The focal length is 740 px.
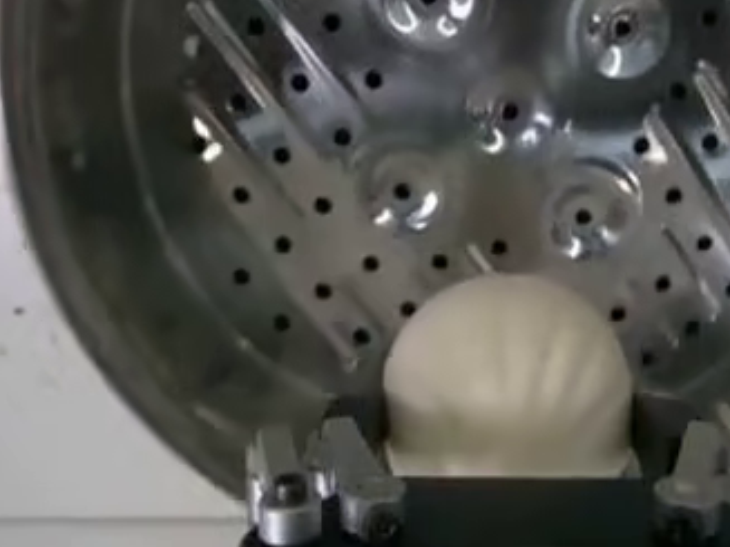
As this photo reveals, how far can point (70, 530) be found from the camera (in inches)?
21.25

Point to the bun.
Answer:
(510, 376)

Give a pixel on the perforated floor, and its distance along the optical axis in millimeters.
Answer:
(510, 112), 278 millimeters

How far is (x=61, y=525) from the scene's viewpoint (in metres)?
0.546

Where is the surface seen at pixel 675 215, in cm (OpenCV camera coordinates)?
(12.5, -2.3, 28.4)

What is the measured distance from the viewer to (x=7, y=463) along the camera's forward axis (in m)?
0.537

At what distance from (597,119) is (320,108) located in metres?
0.106

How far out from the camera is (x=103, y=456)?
52.9 cm

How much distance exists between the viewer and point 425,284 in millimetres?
307

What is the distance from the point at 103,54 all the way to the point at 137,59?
0.016 m

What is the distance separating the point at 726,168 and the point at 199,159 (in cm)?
20.6

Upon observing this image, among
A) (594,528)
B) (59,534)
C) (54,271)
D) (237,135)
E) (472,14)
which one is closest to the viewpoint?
(594,528)

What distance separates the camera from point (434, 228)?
0.978 ft

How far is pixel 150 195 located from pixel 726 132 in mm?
221

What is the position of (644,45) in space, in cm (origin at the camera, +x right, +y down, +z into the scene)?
(10.4, -8.5, 26.0)

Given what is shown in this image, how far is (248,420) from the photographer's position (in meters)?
0.277

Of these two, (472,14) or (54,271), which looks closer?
(54,271)

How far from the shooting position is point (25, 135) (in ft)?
0.734

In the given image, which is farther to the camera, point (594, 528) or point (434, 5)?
point (434, 5)
